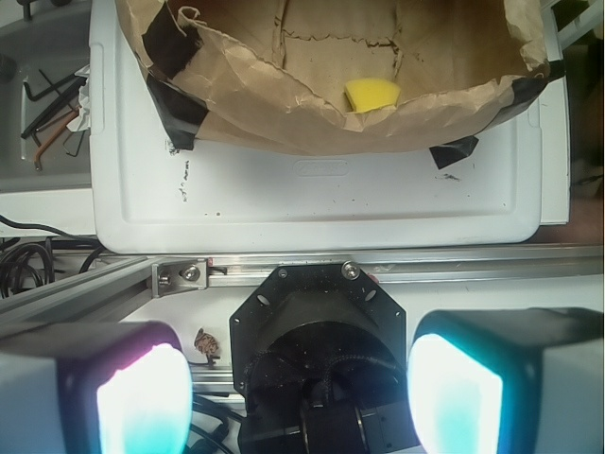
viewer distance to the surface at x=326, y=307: 24 centimeters
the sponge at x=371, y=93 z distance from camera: 25 centimeters
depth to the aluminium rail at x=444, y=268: 29 centimeters
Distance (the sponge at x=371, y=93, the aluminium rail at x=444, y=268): 17 centimeters
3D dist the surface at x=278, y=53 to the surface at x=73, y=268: 29 centimeters
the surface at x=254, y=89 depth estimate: 16 centimeters
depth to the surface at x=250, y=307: 28 centimeters
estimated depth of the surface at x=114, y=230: 28 centimeters
